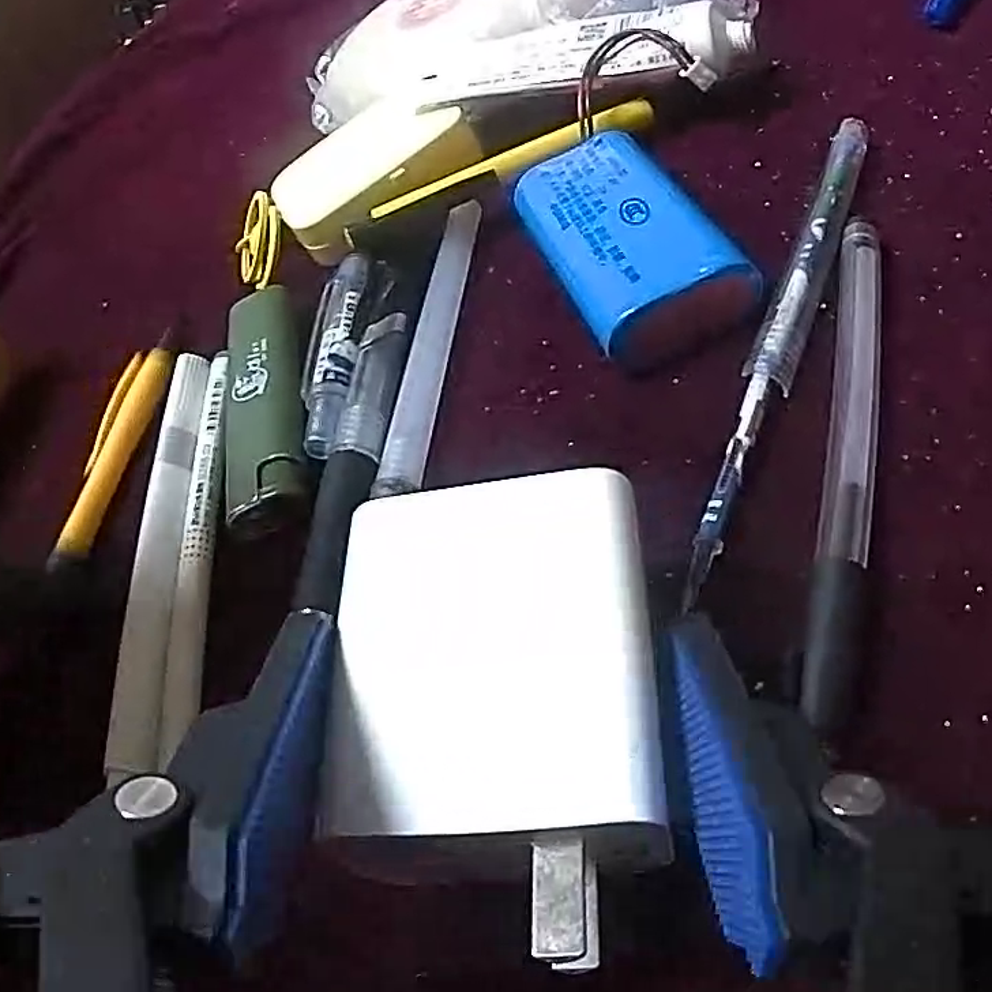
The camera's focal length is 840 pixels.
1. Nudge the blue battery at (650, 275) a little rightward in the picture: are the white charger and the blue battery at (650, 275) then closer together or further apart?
further apart
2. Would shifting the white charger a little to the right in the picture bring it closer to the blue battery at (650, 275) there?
yes
